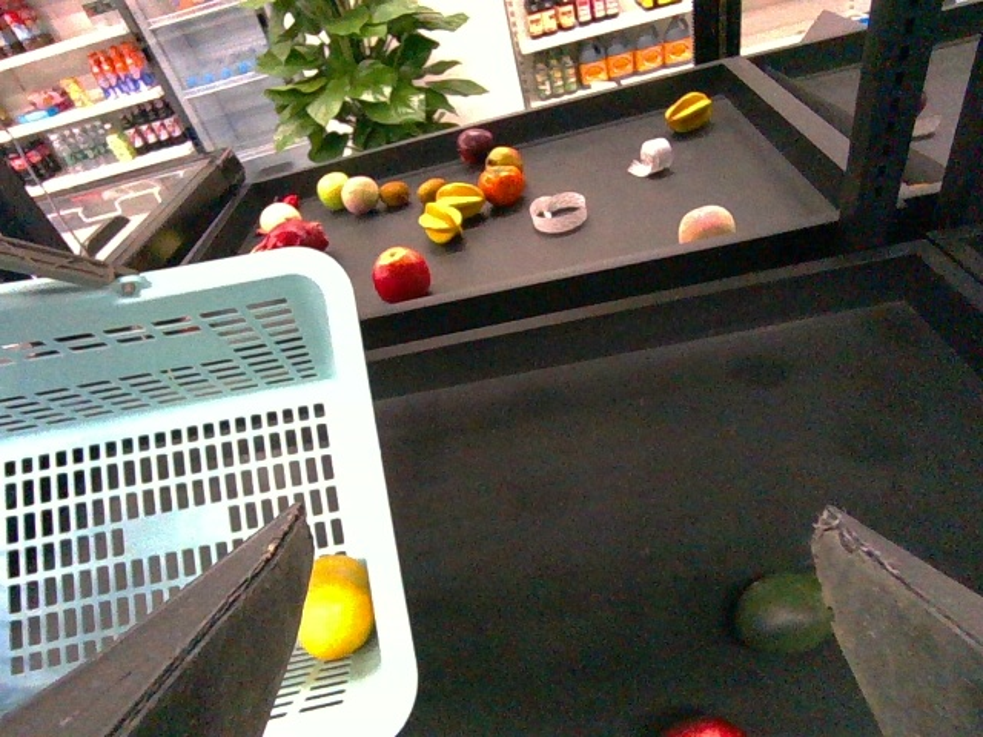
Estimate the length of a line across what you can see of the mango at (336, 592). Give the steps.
Real span ≈ 7.2 cm
Edge pixels: (336, 555), (336, 659)
Apparent span = 659 - 555 = 104 px
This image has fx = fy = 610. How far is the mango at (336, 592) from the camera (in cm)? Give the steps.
Depth = focal length × real span / apparent span = 610 × 7.2 / 104 = 42.2 cm
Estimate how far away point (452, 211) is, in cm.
118.1
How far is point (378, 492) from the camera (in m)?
0.33
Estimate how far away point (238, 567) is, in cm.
8.1
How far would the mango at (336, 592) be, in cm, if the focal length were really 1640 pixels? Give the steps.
Depth = focal length × real span / apparent span = 1640 × 7.2 / 104 = 113.5 cm
